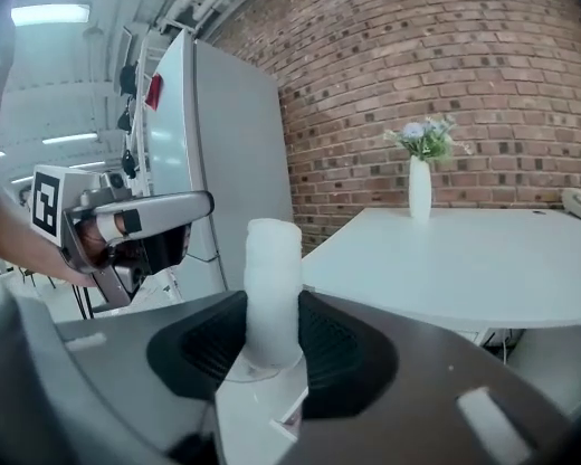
<question>Let me know the depth of the small white cylinder at (273, 278).
1. 15.2 centimeters 2. 23.1 centimeters 3. 10.0 centimeters</question>
<answer>3.</answer>
<question>What's the 3D distance the spot at (152, 110) to the small white cylinder at (273, 278)?
1. 91.0 centimeters 2. 9.8 centimeters 3. 20.6 centimeters 4. 43.3 centimeters</question>
<answer>1.</answer>
<question>Which sits in front relative to the camera, the spot at (301, 229) or the spot at (152, 110)?
1. the spot at (301, 229) 2. the spot at (152, 110)</question>
<answer>2.</answer>
<question>please estimate depth for the spot at (275, 286)
1. 17.7 centimeters 2. 9.9 centimeters 3. 5.6 centimeters</question>
<answer>2.</answer>
<question>how far the spot at (275, 286) from the spot at (250, 312)
1. 4.7 centimeters 2. 9.6 centimeters 3. 2.3 centimeters 4. 1.1 centimeters</question>
<answer>3.</answer>
<question>Determine the distance from the spot at (163, 178) to the spot at (165, 218).
1. 296.6 centimeters 2. 137.5 centimeters 3. 63.7 centimeters 4. 639.7 centimeters</question>
<answer>3.</answer>
<question>distance camera the spot at (163, 178)
1. 55.6 centimeters 2. 25.9 centimeters</question>
<answer>1.</answer>
